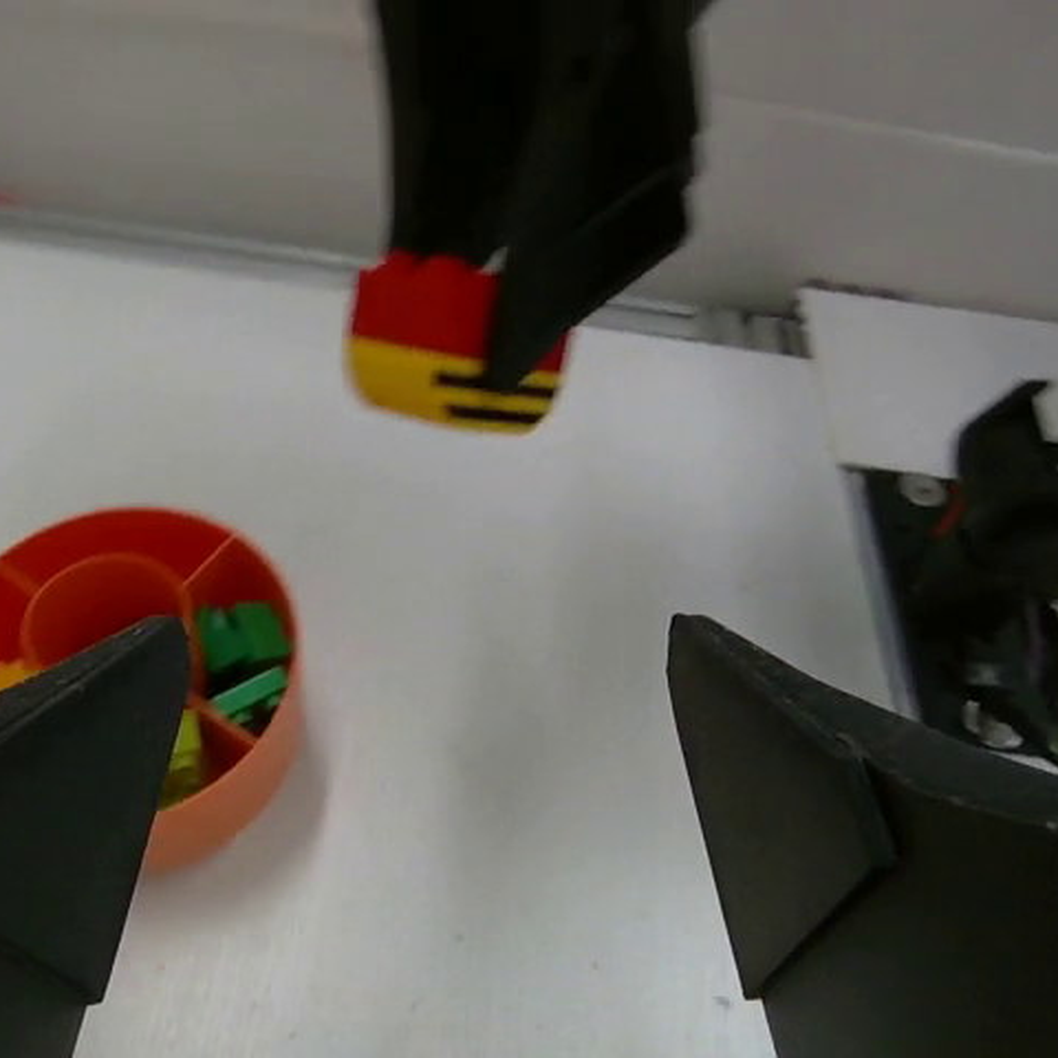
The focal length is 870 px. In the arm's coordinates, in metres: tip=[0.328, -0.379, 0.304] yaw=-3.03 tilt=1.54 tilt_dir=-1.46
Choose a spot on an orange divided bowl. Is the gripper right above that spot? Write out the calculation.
Orange divided bowl: pixel (102, 571)
Going straight down, the gripper lands at: (375, 973)
Error right in the image ≈ -0.123 m
Error up in the image ≈ 0.130 m
Image right, in the arm's axes = (cos(yaw), sin(yaw)) = (cos(-3.03), sin(-3.03)) = (-0.994, -0.111)
Image up, in the arm's axes = (-sin(yaw), cos(yaw)) = (0.111, -0.994)
Move = error right × image right + error up × image up = -0.123 × (-0.994, -0.111) + 0.130 × (0.111, -0.994) = (0.137, -0.116) m
New position = tip + move = (0.328, -0.379) + (0.137, -0.116) = (0.465, -0.495) m
Length of the move = √(0.137² + (-0.116)²) = 0.180 m
Lined up (within 0.02 m)? 0.180 ≥ 0.02, so no
